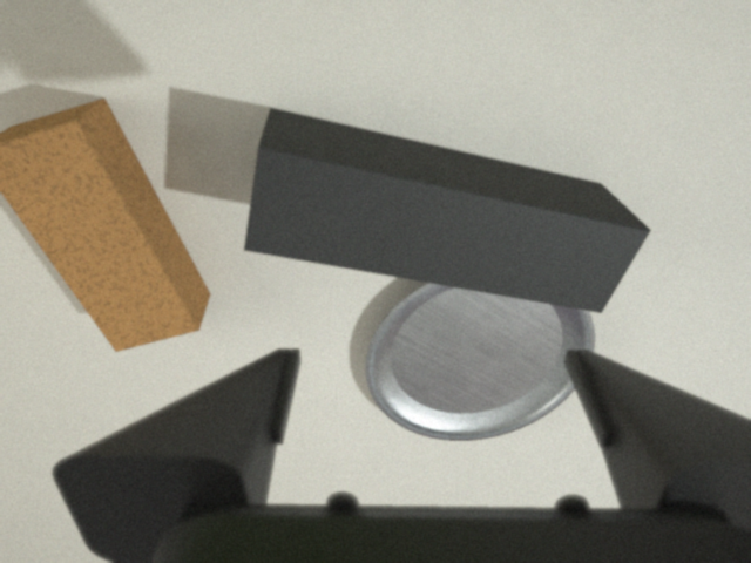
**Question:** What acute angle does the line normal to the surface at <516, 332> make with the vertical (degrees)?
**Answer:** 0

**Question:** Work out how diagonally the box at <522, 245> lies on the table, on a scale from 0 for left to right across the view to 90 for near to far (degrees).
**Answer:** 14

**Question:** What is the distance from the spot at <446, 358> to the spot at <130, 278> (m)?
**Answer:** 0.19

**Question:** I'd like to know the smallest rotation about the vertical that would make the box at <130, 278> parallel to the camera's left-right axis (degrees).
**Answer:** 75

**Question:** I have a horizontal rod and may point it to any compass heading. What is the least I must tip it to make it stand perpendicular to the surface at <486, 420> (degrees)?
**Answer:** 66

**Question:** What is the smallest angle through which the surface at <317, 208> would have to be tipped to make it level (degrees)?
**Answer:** 0

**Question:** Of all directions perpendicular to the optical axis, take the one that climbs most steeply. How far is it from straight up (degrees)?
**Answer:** 56

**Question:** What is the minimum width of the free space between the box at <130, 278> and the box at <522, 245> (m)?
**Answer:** 0.05

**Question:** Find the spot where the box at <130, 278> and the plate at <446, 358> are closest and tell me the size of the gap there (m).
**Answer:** 0.09

